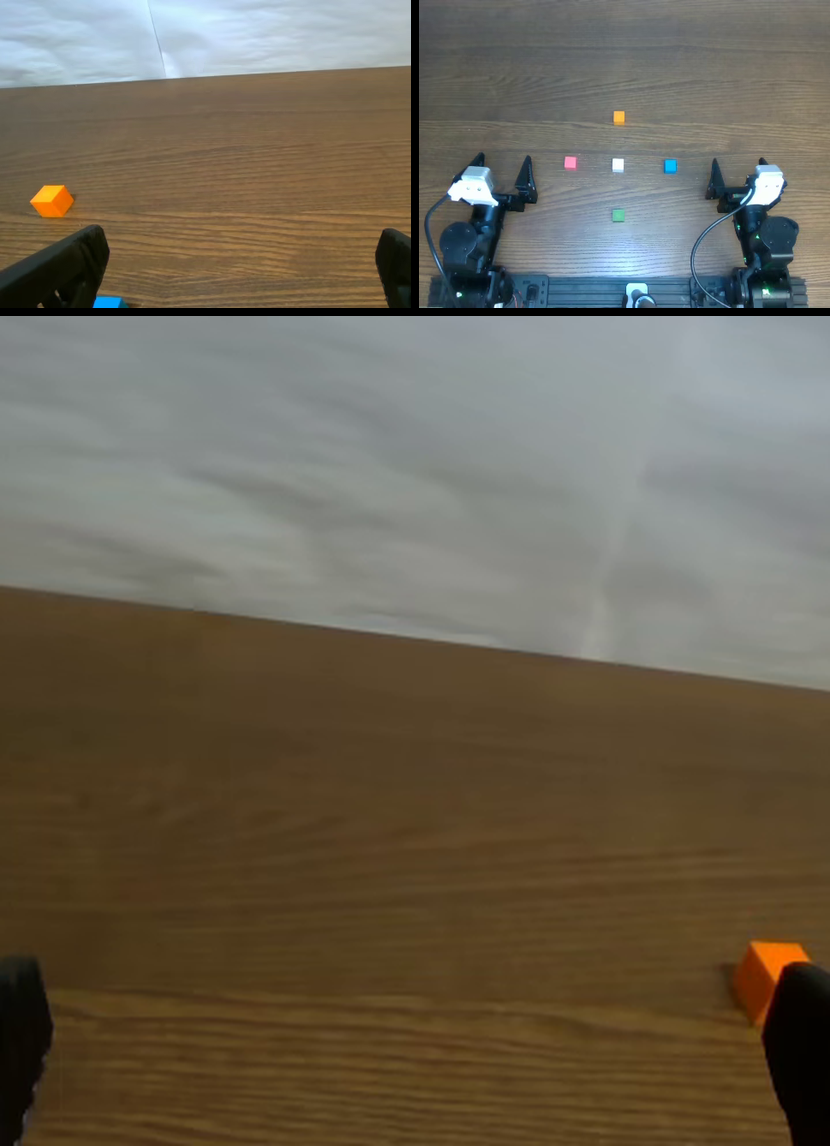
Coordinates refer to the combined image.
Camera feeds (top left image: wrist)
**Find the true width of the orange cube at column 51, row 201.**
Just about 4.0 cm.

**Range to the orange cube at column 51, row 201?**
30.7 cm, roughly.

